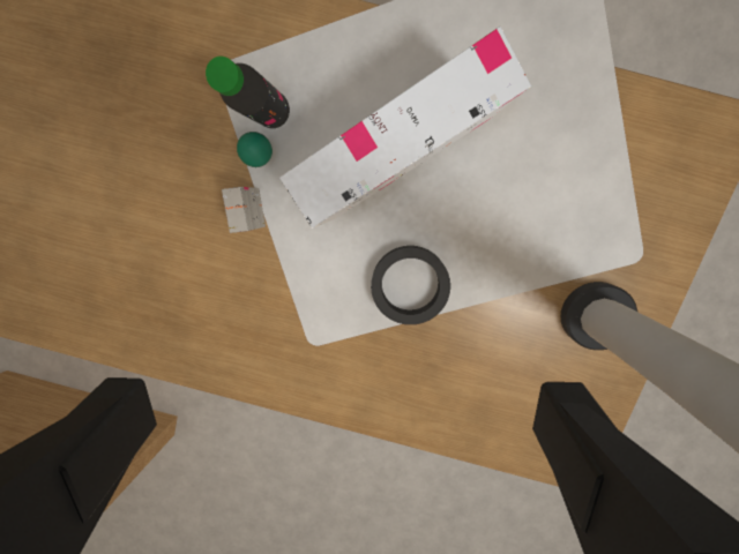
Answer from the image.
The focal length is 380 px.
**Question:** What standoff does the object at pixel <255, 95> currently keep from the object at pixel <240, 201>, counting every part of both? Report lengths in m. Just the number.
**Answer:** 0.076

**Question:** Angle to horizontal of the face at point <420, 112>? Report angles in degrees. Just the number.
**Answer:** 0

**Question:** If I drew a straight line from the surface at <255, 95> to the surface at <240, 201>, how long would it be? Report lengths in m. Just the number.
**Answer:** 0.120

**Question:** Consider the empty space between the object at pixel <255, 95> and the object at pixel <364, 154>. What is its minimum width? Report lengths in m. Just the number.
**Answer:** 0.080

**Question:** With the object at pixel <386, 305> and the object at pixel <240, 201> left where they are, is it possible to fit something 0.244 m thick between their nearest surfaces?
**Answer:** No

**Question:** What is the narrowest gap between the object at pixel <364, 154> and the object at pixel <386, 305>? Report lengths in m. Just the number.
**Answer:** 0.075

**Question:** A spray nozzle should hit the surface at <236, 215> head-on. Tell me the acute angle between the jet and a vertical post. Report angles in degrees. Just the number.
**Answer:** 0

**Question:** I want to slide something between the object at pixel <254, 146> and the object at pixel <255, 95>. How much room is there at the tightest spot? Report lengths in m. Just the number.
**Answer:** 0.010

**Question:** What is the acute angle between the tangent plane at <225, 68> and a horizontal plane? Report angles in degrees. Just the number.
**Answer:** 0

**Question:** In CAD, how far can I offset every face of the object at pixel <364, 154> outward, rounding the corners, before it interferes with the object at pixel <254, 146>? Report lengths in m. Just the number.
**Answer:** 0.056

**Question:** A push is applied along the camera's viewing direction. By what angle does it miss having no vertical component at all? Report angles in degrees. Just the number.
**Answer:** 77

